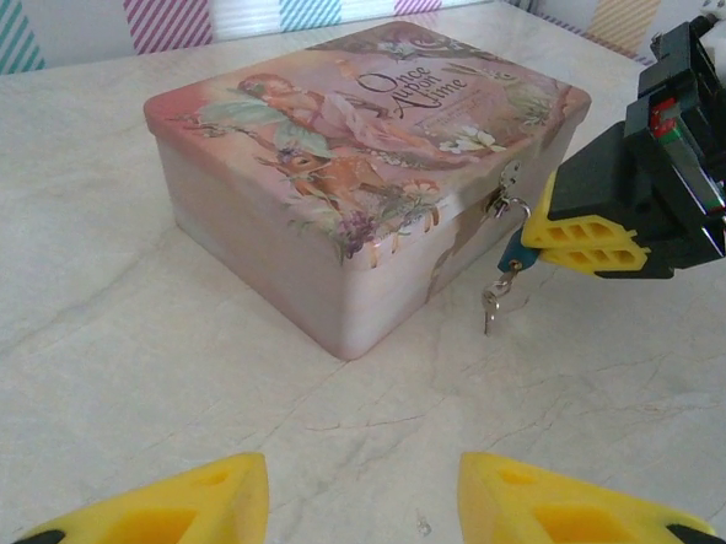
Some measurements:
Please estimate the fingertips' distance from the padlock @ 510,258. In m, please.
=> The gap is 0.199 metres.
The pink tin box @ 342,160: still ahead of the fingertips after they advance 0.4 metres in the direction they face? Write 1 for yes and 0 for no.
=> 0
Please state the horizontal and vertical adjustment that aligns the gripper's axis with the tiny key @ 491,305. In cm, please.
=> It's 8.1 centimetres right and 6.3 centimetres down in the gripper's frame.
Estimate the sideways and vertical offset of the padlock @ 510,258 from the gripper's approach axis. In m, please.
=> To center the padlock @ 510,258 on the tool axis, the gripper moves 0.083 metres right and 0.025 metres down.
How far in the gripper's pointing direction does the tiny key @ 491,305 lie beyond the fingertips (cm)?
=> About 19.6 centimetres along the axis.
